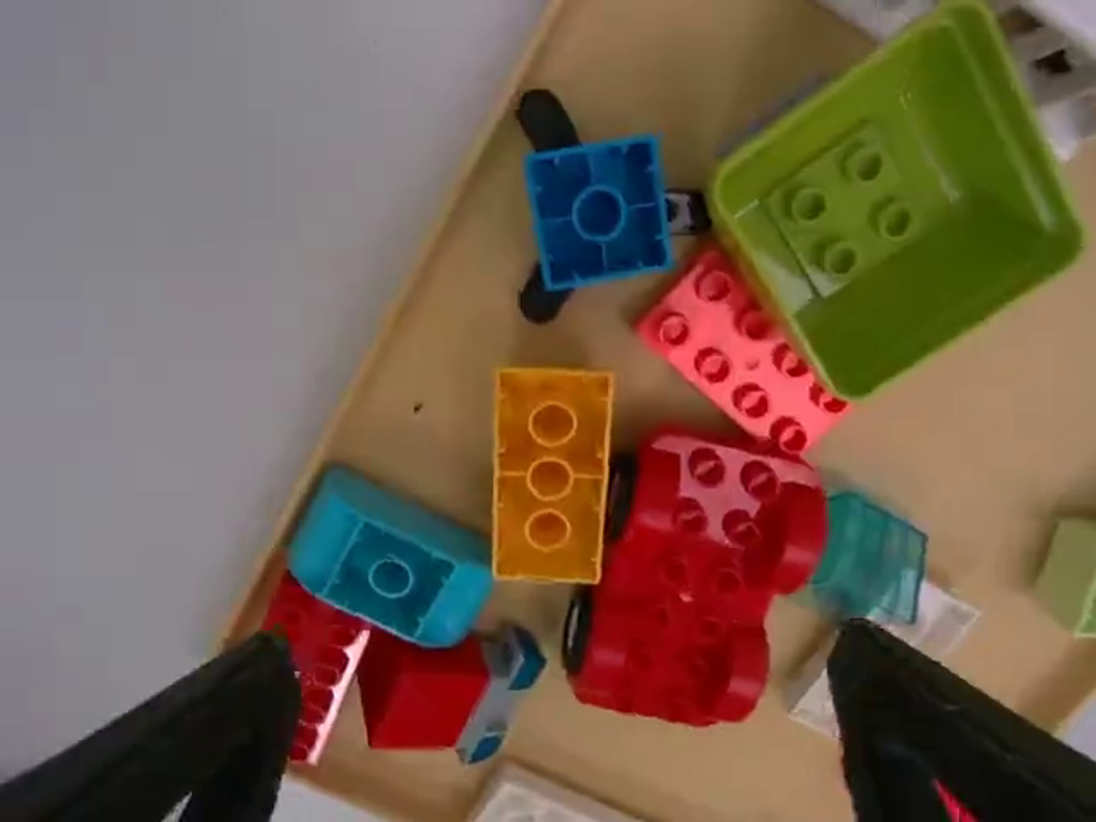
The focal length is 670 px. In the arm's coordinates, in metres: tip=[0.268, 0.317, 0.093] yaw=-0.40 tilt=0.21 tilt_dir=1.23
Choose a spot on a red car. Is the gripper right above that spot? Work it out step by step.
Red car: at (685, 584)
Spot straight below the gripper: (569, 451)
Error right in the picture ≈ 0.034 m
Error up in the picture ≈ -0.043 m
Picture right, in the arm's axes = (cos(yaw), sin(yaw)) = (cos(-0.40), sin(-0.40)) = (0.921, -0.389)
Picture up, in the arm's axes = (-sin(yaw), cos(yaw)) = (0.389, 0.921)
Move = error right * picture right + error up * picture up = 0.034 * (0.921, -0.389) + (-0.043) * (0.389, 0.921) = (0.015, -0.053) m
New position = tip + move = (0.268, 0.317) + (0.015, -0.053) = (0.283, 0.264) m
Length of the move = sqrt(0.015^2 + (-0.053)^2) = 0.055 m
Lined up (within 0.02 m)? 0.055 >= 0.02, so no
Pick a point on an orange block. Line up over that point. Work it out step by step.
Orange block: at (552, 475)
Spot straight below the gripper: (569, 451)
Error right in the picture ≈ -0.005 m
Error up in the picture ≈ -0.008 m
Picture right, in the arm's axes = (cos(yaw), sin(yaw)) = (cos(-0.40), sin(-0.40)) = (0.921, -0.389)
Picture up, in the arm's axes = (-sin(yaw), cos(yaw)) = (0.389, 0.921)
Move = error right * picture right + error up * picture up = -0.005 * (0.921, -0.389) + (-0.008) * (0.389, 0.921) = (-0.008, -0.005) m
New position = tip + move = (0.268, 0.317) + (-0.008, -0.005) = (0.260, 0.312) m
Length of the move = sqrt((-0.008)^2 + (-0.005)^2) = 0.009 m
Lined up before moving (within 0.02 m)? 0.009 < 0.02, so yes
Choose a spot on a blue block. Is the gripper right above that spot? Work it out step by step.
Blue block: at (600, 213)
Spot straight below the gripper: (569, 451)
Error right in the picture ≈ 0.008 m
Error up in the picture ≈ 0.065 m
Picture right, in the arm's axes = (cos(yaw), sin(yaw)) = (cos(-0.40), sin(-0.40)) = (0.921, -0.389)
Picture up, in the arm's axes = (-sin(yaw), cos(yaw)) = (0.389, 0.921)
Move = error right * picture right + error up * picture up = 0.008 * (0.921, -0.389) + 0.065 * (0.389, 0.921) = (0.033, 0.057) m
New position = tip + move = (0.268, 0.317) + (0.033, 0.057) = (0.301, 0.374) m
Length of the move = sqrt(0.033^2 + 0.057^2) = 0.066 m
Lined up (within 0.02 m)? 0.066 >= 0.02, so no
